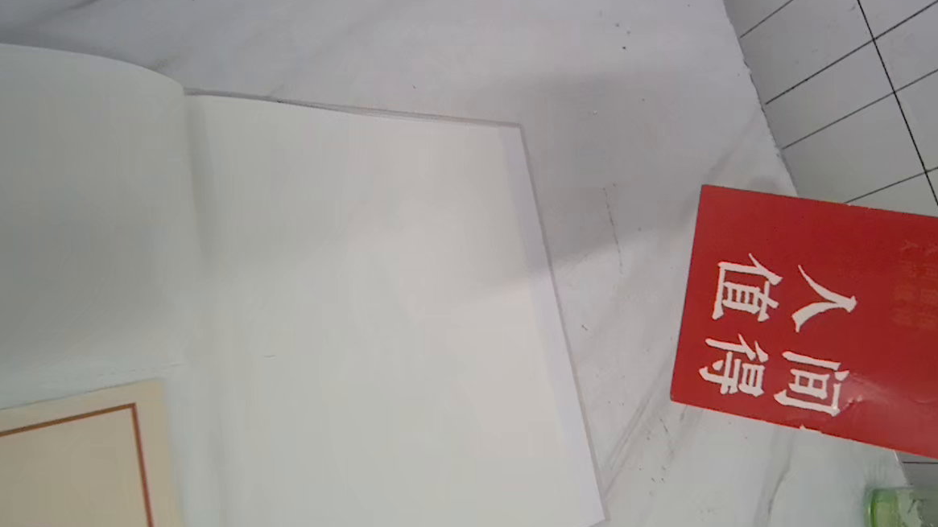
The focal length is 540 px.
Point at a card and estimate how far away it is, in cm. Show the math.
Position in the image: (849, 319)
Edges: (852, 438), (885, 211)
Size in pixels = √((885 − 852)² + (438 − 211)²) = 229 px
Real size ≈ 8.8 cm
Depth = focal length × real size / size in pixels = 540 × 8.8 / 229 = 20.8 cm
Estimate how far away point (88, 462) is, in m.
0.18
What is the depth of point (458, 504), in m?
0.28
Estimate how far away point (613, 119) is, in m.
0.42
